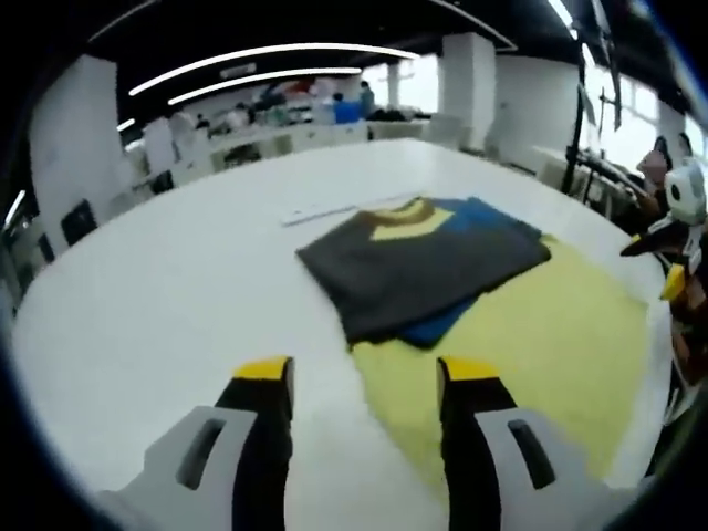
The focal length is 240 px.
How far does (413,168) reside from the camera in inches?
22.46

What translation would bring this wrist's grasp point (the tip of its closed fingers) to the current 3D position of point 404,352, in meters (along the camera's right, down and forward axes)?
(0.033, 0.018, 0.040)

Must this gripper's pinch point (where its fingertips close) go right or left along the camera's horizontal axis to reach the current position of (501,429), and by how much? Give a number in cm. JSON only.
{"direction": "right", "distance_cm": 4.5}

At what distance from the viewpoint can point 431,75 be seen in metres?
3.697

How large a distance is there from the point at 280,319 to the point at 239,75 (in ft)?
21.214

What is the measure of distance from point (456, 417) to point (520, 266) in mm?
235

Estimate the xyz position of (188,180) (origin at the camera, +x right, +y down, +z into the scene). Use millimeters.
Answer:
(-1464, -666, 1493)

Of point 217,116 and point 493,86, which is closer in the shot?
point 493,86

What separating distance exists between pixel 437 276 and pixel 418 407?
0.440ft

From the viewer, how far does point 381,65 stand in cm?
452.9

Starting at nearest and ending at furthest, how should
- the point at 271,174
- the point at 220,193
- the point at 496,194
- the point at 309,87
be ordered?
the point at 496,194, the point at 220,193, the point at 271,174, the point at 309,87

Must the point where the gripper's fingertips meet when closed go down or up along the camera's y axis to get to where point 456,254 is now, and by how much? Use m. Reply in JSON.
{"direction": "up", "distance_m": 0.057}

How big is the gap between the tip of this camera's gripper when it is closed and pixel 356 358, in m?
0.044

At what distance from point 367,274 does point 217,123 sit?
6.243m

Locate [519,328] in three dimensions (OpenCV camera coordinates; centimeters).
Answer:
(14.0, 6.1, 17.1)

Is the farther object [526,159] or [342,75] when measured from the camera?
[342,75]

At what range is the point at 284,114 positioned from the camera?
434.5cm

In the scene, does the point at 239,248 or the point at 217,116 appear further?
the point at 217,116

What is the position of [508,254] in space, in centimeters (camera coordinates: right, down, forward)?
(18.2, -0.7, 25.5)

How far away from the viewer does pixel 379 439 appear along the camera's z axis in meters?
0.114

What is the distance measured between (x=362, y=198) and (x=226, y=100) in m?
6.197

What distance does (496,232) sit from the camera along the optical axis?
29.6 cm

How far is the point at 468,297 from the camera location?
0.205 m

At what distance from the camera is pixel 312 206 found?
1.275ft

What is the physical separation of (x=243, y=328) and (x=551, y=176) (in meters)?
2.238

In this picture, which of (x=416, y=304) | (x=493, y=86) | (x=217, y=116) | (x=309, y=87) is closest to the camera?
(x=416, y=304)

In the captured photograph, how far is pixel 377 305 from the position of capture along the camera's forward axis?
0.200 metres
